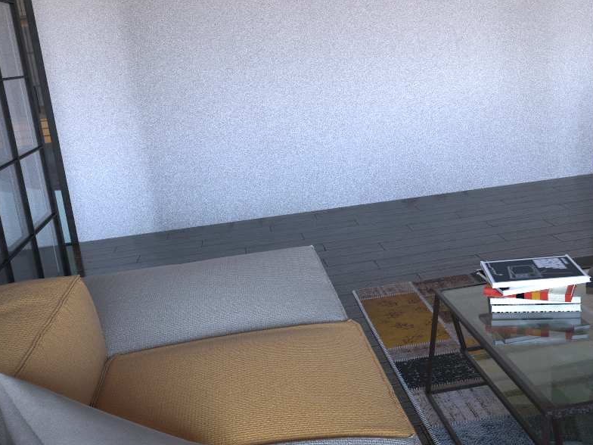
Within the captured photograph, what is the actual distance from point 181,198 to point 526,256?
2477 mm

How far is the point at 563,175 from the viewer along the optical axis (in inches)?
203

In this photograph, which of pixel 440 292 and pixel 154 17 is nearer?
pixel 440 292

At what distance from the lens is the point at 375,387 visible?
1669 millimetres

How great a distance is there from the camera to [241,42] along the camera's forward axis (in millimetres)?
4643

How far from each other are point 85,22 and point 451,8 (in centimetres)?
254

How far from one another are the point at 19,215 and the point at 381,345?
1788mm

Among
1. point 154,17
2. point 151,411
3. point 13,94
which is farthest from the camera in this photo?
point 154,17

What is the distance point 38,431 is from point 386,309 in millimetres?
2051

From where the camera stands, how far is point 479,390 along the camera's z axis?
228cm

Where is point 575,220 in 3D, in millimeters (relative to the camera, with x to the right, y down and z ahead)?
(1711, -11, 4044)

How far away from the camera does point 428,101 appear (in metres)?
4.89

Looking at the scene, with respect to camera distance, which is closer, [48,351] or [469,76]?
[48,351]

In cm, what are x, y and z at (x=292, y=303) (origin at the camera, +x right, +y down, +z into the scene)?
(-1, 27, 227)

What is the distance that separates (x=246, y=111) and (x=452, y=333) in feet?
8.49

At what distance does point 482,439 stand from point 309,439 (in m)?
0.79

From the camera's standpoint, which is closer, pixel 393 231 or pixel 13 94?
pixel 13 94

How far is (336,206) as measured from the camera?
5009mm

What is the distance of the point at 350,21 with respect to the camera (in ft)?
15.4

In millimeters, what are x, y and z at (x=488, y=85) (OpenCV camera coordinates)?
(1425, -1020, 4912)

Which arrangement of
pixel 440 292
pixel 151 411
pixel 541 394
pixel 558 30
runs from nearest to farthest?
pixel 541 394, pixel 151 411, pixel 440 292, pixel 558 30

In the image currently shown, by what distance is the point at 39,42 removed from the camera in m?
4.51

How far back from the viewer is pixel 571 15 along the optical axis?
15.9ft
